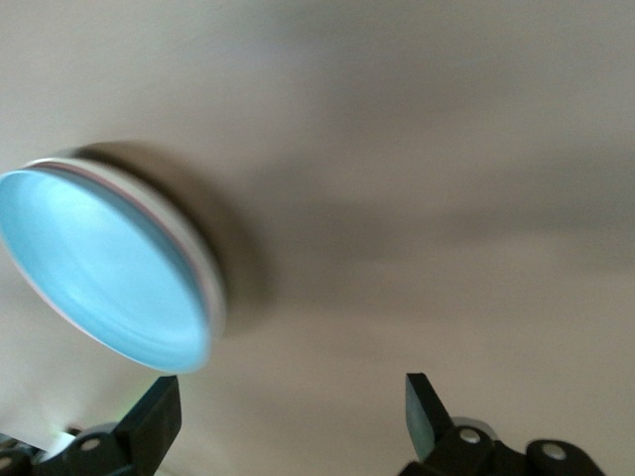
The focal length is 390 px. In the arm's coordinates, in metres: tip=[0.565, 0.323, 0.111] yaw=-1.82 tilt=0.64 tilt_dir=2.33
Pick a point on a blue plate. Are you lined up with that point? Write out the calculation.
Blue plate: pixel (104, 263)
Going straight down, the gripper lands at: (364, 237)
Gap right in the image ≈ -0.210 m
Gap up in the image ≈ -0.059 m
Image right, in the arm's axes = (cos(yaw), sin(yaw)) = (cos(-1.82), sin(-1.82)) = (-0.247, -0.969)
Image up, in the arm's axes = (-sin(yaw), cos(yaw)) = (0.969, -0.247)
Move = gap right × image right + gap up × image up = -0.210 × (-0.247, -0.969) + (-0.059) × (0.969, -0.247) = (-0.005, 0.218) m
New position = tip + move = (0.565, 0.323) + (-0.005, 0.218) = (0.560, 0.541) m
Length of the move = √((-0.005)² + 0.218²) = 0.218 m
Lined up (within 0.02 m)? 0.218 ≥ 0.02, so no
